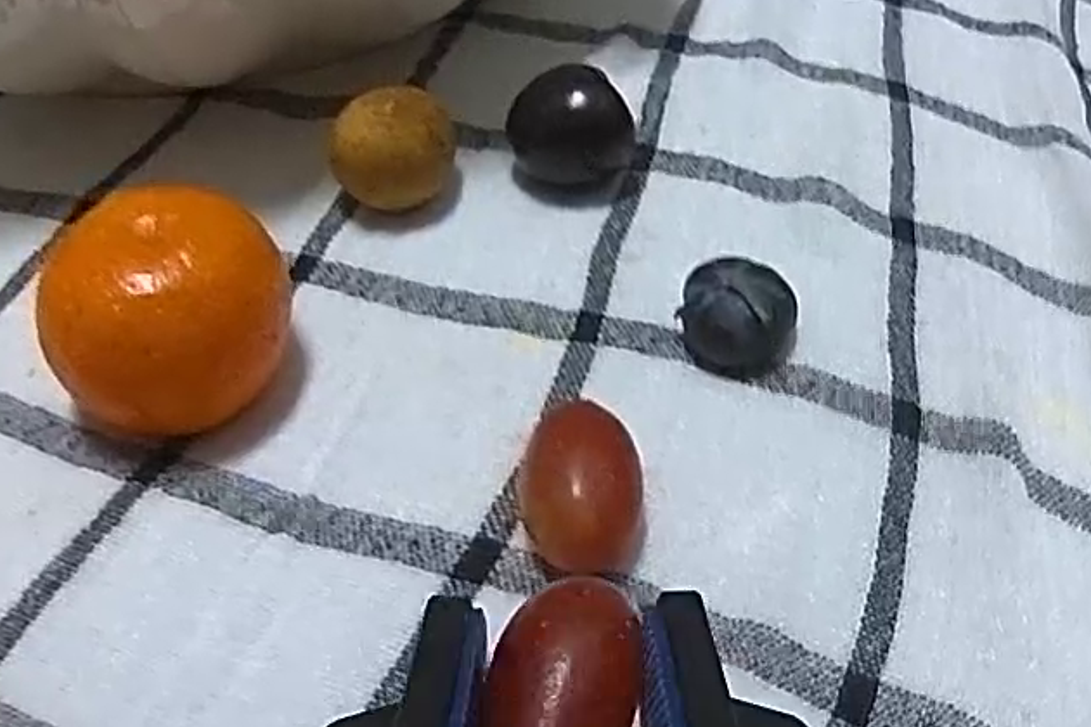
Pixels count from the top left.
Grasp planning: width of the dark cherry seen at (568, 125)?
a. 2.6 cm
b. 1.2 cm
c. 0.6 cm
a
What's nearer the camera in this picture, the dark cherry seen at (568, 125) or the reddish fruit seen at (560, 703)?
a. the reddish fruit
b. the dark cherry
a
